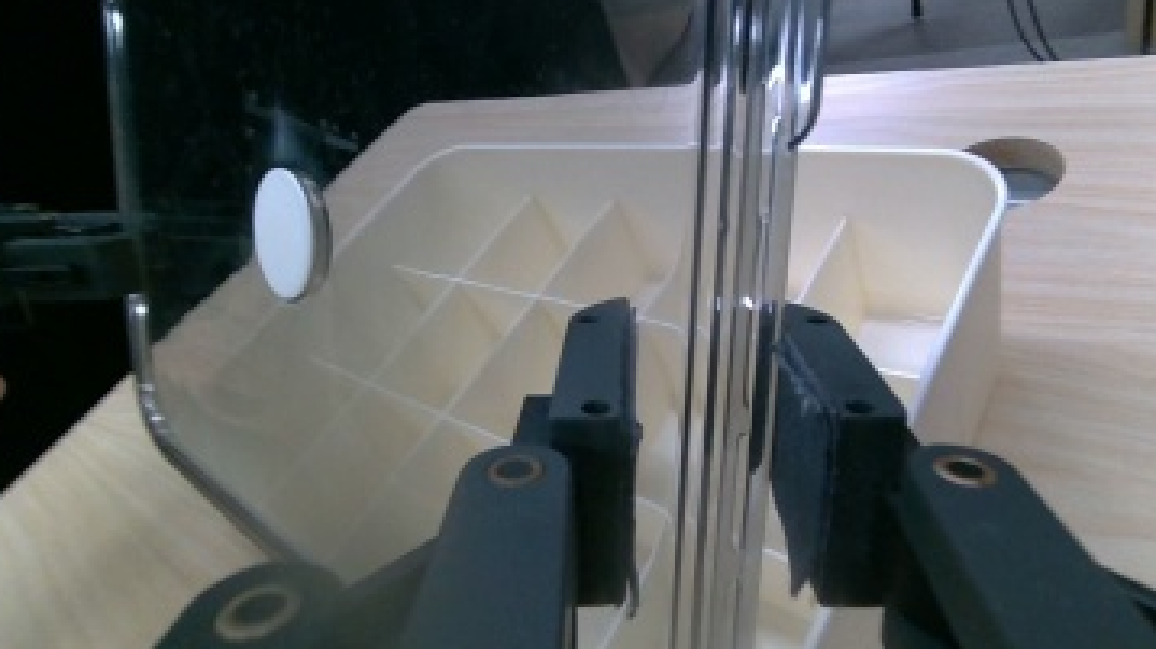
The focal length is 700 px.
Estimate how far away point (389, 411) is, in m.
0.207
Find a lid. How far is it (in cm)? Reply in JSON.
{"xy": [437, 75], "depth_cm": 17.4}
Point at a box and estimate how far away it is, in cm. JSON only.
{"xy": [950, 330], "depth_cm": 17.6}
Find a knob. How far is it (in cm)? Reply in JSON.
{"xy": [289, 230], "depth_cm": 22.5}
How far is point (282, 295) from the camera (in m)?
0.228
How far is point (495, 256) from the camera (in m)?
0.174
